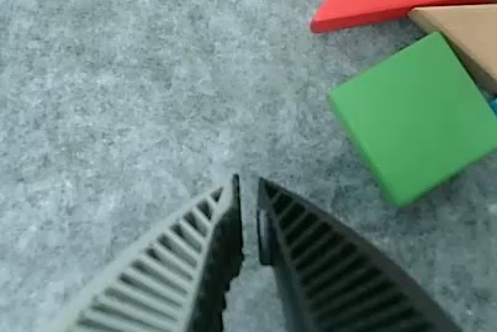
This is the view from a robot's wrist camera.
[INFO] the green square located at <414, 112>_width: 3.8 cm
